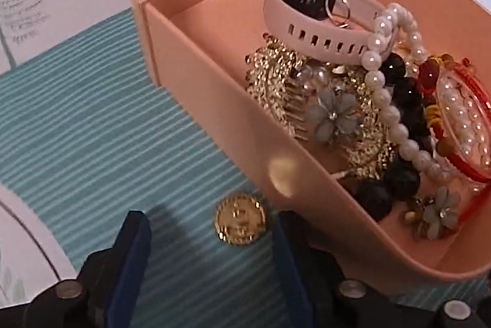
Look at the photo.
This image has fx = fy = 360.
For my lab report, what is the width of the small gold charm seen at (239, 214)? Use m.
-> 0.019 meters
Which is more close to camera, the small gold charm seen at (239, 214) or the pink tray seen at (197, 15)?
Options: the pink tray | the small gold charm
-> the small gold charm
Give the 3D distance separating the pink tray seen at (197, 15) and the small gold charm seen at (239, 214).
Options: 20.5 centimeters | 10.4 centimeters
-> 10.4 centimeters
